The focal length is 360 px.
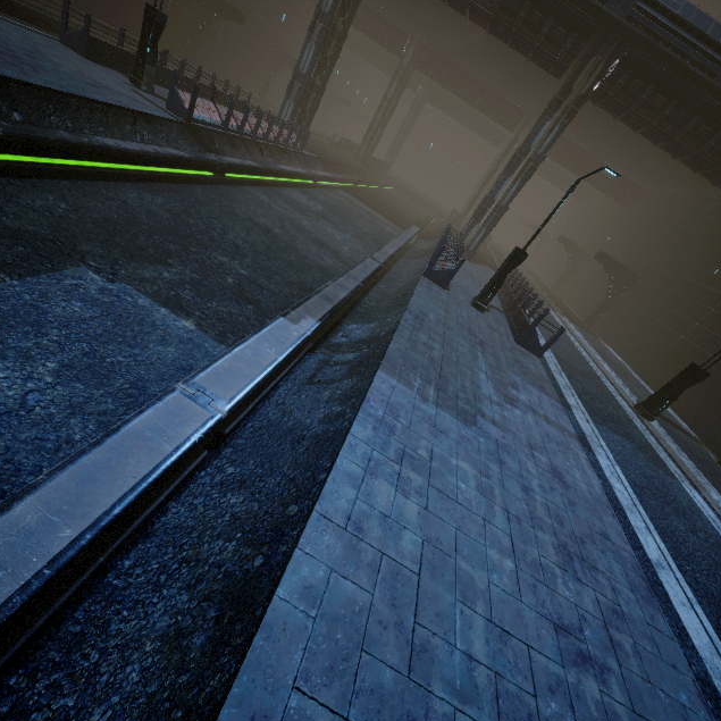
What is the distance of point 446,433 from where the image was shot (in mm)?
5730

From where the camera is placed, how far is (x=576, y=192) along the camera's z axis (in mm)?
48809

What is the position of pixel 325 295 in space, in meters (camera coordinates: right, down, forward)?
(-0.81, -1.49, 8.38)

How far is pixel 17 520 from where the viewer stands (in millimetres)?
2578

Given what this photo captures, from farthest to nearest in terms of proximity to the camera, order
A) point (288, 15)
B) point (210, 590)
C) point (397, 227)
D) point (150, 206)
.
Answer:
1. point (288, 15)
2. point (397, 227)
3. point (150, 206)
4. point (210, 590)

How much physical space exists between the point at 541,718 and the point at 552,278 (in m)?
48.9

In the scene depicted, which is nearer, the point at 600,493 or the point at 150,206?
the point at 600,493

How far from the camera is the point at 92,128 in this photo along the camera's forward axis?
9.70 metres

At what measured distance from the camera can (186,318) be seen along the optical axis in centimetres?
643

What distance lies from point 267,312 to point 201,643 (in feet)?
20.4

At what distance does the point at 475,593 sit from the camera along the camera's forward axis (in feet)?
12.0

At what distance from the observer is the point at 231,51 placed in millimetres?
32758

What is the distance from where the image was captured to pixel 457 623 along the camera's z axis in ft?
10.8

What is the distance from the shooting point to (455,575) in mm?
3698

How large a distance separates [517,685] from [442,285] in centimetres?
1176

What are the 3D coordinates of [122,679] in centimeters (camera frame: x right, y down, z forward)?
(-167, 223, 253)

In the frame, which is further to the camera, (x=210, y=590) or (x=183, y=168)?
(x=183, y=168)

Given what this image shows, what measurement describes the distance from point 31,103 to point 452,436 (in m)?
11.7

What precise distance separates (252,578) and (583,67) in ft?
83.1

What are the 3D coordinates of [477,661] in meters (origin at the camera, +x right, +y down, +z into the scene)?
(1.00, 2.58, 3.11)

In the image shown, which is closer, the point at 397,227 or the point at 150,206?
the point at 150,206

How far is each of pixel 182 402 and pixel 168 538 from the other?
1.38 metres

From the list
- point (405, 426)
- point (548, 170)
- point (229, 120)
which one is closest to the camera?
point (405, 426)
